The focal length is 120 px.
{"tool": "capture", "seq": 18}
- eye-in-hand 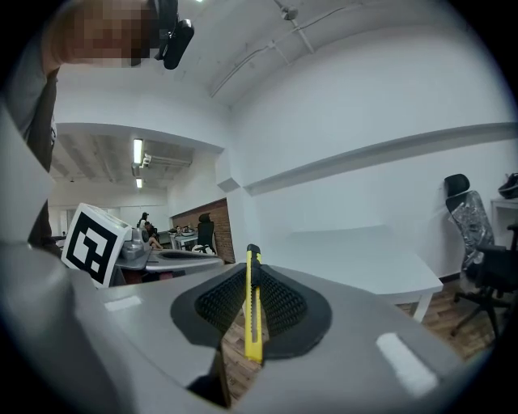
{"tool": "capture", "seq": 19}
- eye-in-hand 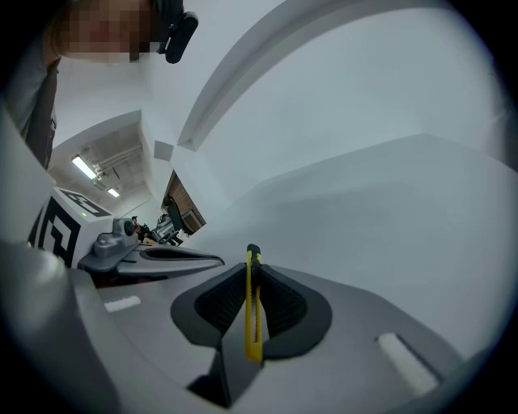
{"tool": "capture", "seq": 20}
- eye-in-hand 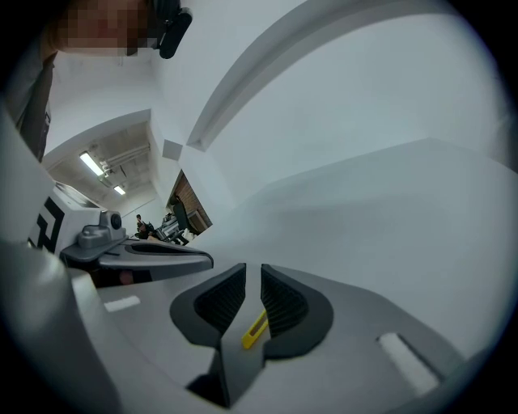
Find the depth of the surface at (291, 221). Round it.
The surface at (291, 221) sits about 1 foot away.
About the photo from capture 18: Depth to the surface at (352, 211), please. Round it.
About 3 feet from the camera.
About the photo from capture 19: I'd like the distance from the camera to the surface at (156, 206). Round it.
Looks like 17 feet.
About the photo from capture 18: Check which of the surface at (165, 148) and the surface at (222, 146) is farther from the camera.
Looks like the surface at (165, 148).
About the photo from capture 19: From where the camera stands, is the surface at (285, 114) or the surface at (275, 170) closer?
The surface at (285, 114) is nearer.
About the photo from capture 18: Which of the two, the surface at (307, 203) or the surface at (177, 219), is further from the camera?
The surface at (177, 219) is more distant.
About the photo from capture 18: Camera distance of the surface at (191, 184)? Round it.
Around 11 feet.
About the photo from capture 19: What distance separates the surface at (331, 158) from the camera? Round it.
Somewhere near 2 feet.
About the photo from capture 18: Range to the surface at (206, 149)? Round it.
The depth is 6 feet.
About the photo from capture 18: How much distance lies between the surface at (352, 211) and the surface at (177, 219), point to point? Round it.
About 20 feet apart.
